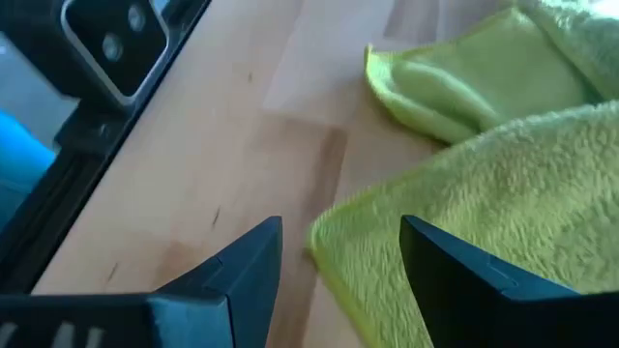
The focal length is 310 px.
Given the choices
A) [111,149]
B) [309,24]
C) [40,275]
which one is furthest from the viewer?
[309,24]

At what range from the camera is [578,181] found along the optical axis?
0.396ft

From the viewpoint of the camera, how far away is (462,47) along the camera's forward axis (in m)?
0.168

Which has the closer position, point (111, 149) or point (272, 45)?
point (111, 149)

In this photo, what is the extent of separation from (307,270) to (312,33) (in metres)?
0.131

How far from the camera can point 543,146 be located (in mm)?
125

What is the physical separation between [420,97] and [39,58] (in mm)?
155

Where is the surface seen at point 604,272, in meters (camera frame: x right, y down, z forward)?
(0.108, 0.036, 0.115)

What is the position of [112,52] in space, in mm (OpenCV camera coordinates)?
(-74, -45, 115)

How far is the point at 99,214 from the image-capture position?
12.1cm

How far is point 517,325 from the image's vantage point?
54mm

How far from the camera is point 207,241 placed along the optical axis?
4.73 inches

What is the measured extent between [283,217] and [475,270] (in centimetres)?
7.6

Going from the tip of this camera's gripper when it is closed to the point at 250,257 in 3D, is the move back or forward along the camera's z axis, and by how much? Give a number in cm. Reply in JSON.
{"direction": "back", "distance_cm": 3.6}

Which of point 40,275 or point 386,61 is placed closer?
point 40,275

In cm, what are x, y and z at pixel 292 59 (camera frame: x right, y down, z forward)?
(-1.1, -6.2, 16.8)

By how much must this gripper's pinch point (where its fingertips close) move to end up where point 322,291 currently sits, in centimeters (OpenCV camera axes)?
(-0.7, 2.4, 0.7)

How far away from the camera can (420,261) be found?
0.294 feet

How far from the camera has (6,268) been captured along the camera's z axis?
0.108 m

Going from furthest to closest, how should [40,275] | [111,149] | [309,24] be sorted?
1. [309,24]
2. [111,149]
3. [40,275]

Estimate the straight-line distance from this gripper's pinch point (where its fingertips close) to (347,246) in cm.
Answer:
1.6

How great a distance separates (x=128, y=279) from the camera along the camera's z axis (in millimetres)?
111

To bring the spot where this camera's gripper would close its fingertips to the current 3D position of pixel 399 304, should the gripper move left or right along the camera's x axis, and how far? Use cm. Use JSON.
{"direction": "right", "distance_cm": 2.1}

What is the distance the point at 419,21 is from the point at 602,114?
11.0cm

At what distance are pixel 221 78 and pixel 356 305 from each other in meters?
0.122

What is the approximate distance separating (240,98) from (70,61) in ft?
0.220

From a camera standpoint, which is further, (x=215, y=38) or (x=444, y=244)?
(x=215, y=38)
